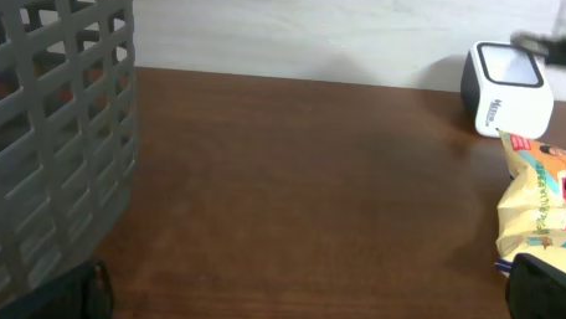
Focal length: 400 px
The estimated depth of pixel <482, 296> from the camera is 0.299 meters.
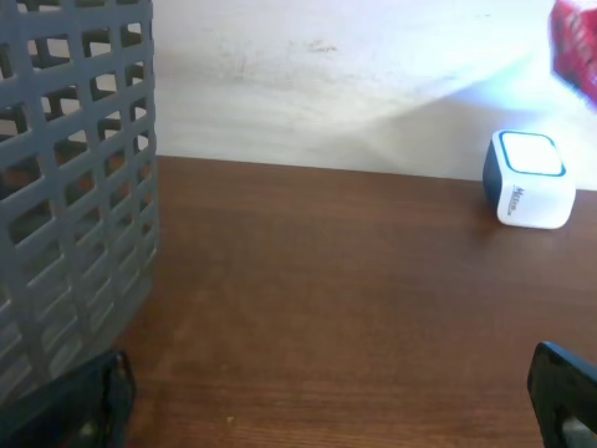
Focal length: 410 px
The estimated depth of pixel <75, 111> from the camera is 0.217 meters.
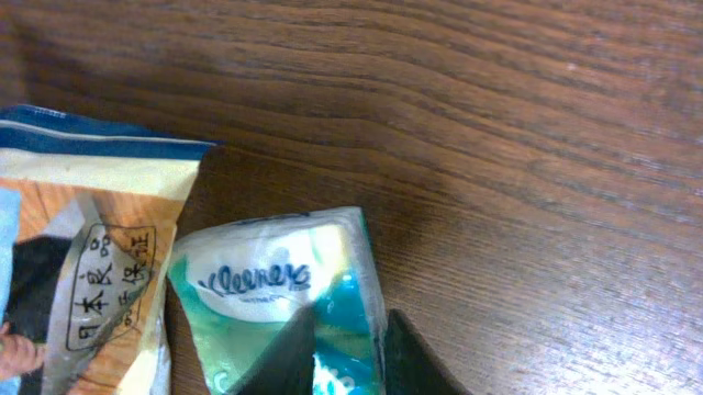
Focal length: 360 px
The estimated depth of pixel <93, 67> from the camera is 0.124 meters.
